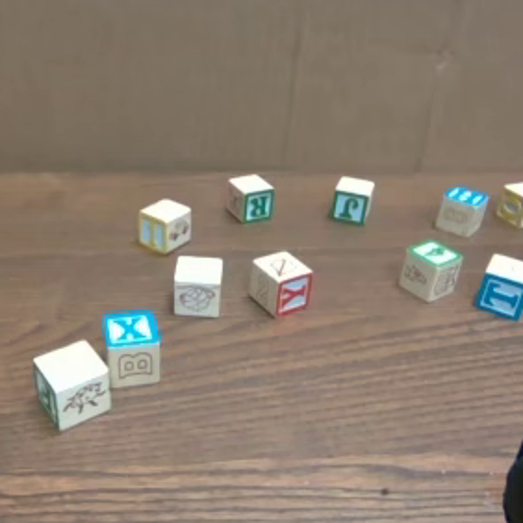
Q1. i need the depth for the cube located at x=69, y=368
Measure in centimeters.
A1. 31.5 centimeters

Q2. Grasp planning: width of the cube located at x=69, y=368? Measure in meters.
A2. 0.039 meters

